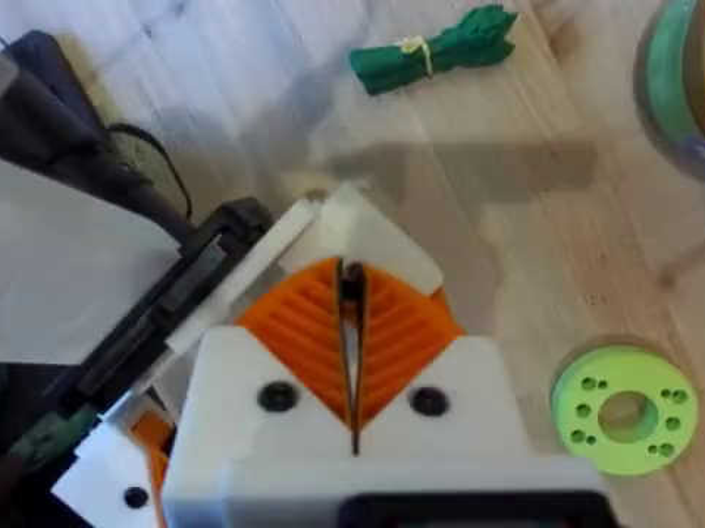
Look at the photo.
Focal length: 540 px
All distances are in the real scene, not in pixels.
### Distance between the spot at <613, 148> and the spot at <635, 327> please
The distance from the spot at <613, 148> to the spot at <635, 327> is 122 mm.

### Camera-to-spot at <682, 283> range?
The spot at <682, 283> appears at a camera distance of 359 mm.

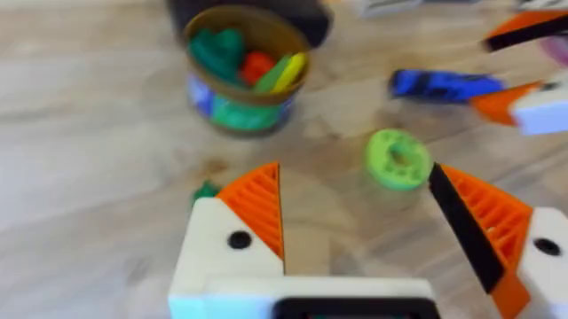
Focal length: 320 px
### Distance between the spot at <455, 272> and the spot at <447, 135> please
The distance from the spot at <455, 272> to the spot at <447, 135> is 217 mm.

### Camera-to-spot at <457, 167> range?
The spot at <457, 167> appears at a camera distance of 473 mm.

